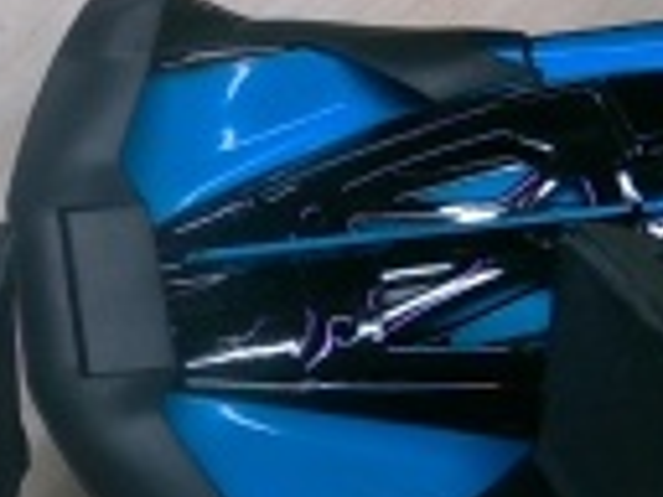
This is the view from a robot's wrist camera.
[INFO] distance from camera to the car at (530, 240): 10.4 cm
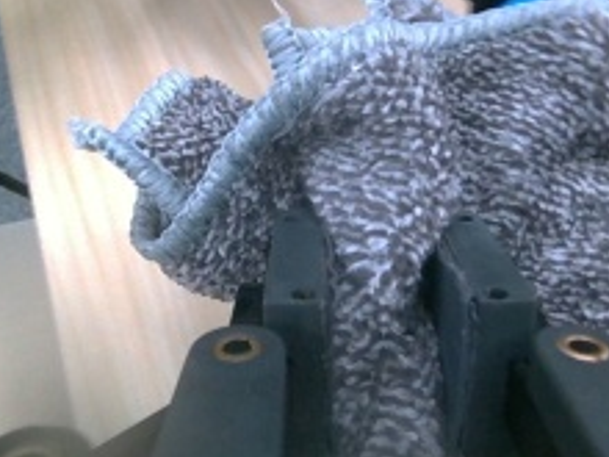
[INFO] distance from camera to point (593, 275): 9.0 cm
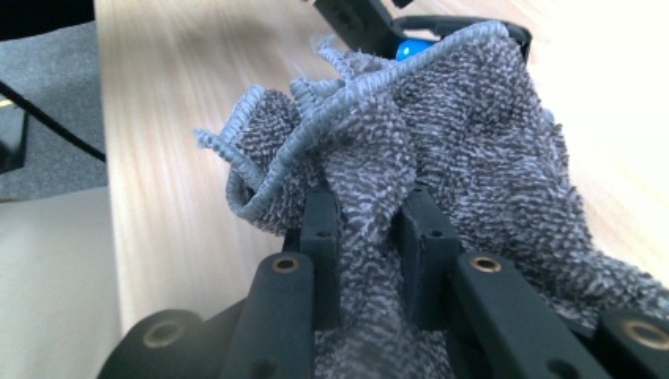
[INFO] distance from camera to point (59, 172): 103.3 cm
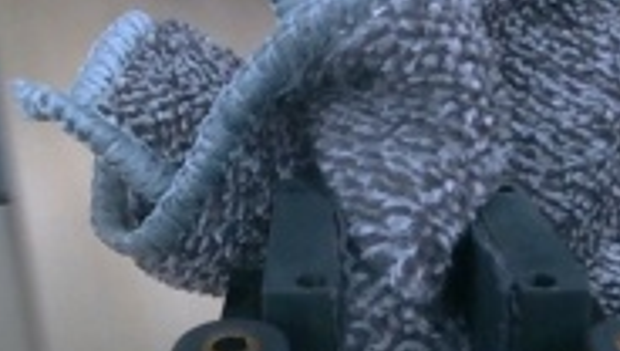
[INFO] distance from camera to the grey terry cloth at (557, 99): 9.3 cm
